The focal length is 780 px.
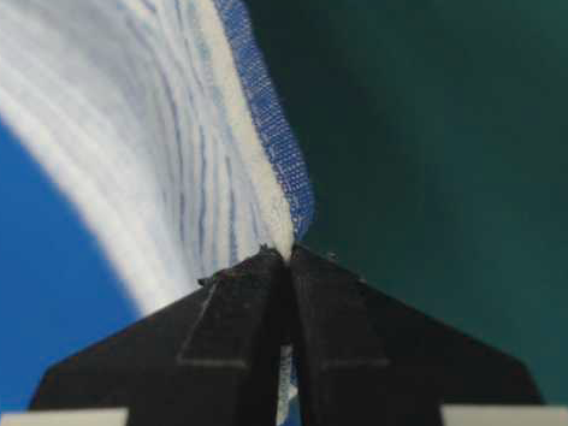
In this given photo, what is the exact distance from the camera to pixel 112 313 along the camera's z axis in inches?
16.46

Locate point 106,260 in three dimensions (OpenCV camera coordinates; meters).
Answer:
(-0.098, 0.026, 0.430)

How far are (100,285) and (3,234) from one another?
2.34 inches

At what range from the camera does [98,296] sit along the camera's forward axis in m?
0.420

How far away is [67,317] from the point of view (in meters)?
0.410

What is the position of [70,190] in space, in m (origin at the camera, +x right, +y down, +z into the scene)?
(-0.120, -0.012, 0.439)

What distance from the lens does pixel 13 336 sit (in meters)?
0.397

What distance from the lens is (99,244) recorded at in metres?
0.432

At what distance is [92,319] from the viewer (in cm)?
41.3

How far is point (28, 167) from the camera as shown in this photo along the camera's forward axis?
1.462 feet

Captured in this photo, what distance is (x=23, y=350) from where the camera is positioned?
39.5 cm

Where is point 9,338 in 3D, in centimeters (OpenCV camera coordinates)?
(-14.0, 6.4, 39.6)

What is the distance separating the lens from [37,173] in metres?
0.445
